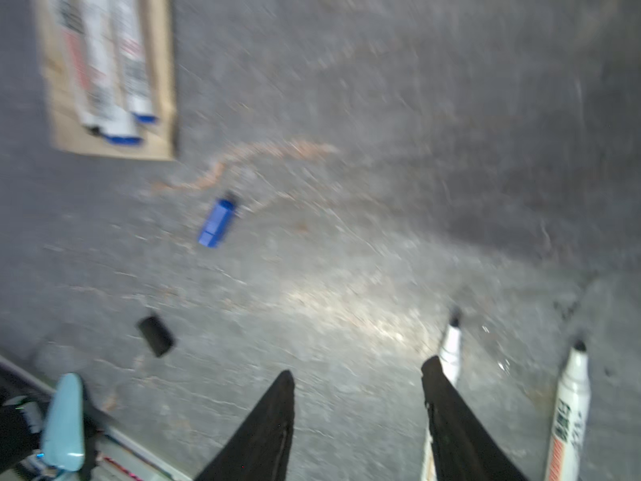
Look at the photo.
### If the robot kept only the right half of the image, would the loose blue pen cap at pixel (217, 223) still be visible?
no

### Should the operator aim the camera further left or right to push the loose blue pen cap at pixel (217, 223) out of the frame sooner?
right

